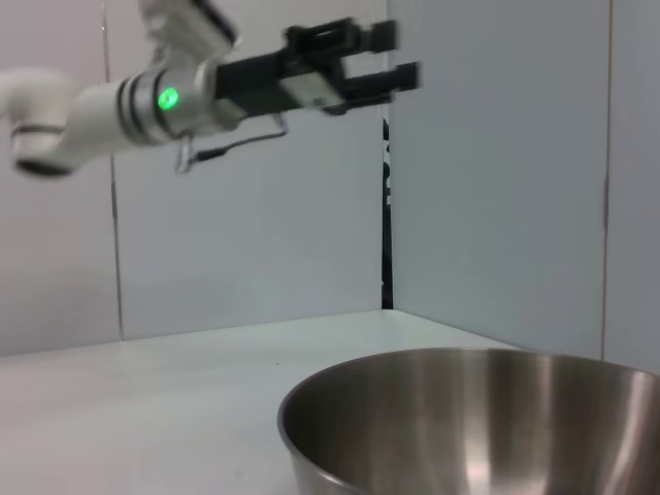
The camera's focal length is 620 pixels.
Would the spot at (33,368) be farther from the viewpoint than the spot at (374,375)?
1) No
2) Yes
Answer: 2) Yes
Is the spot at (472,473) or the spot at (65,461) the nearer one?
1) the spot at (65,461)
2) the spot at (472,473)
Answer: 2) the spot at (472,473)
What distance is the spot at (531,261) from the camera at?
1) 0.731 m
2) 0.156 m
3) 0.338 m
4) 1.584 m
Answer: 1) 0.731 m
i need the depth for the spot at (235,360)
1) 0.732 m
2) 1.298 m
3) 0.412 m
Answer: 1) 0.732 m
